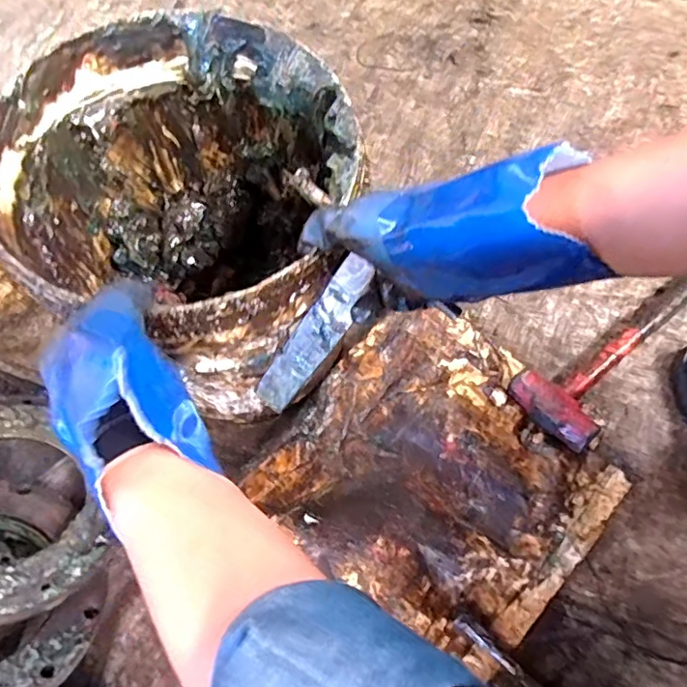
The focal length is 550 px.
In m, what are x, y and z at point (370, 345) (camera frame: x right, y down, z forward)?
(0.033, 0.003, 0.681)

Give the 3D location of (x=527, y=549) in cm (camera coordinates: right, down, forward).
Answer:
(19.7, 22.1, 58.9)

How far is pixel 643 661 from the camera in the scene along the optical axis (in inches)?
22.17

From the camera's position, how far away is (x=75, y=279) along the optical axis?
555 millimetres

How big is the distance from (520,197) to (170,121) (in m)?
0.438

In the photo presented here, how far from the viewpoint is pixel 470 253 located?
32.6cm

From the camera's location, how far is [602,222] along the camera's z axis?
29.8 cm

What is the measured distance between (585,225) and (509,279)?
0.173 ft

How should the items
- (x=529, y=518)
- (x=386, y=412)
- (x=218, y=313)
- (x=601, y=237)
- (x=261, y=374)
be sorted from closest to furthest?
1. (x=601, y=237)
2. (x=218, y=313)
3. (x=261, y=374)
4. (x=529, y=518)
5. (x=386, y=412)

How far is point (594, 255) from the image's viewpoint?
312mm

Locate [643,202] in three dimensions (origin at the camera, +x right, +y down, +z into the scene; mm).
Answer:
(153, -72, 286)

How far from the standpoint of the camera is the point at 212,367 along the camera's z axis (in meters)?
0.491

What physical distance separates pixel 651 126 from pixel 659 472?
51.2 cm

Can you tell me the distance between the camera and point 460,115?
0.862 meters

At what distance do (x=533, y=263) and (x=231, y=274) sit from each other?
0.447m

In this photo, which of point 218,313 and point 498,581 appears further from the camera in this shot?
point 498,581

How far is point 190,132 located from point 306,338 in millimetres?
288

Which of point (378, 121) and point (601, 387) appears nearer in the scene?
point (601, 387)

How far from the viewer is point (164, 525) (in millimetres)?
236

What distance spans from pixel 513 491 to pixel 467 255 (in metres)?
0.373

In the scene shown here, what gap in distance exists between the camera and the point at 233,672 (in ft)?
0.580

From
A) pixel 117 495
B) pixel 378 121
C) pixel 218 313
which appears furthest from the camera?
pixel 378 121

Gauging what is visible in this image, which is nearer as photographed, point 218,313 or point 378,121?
point 218,313
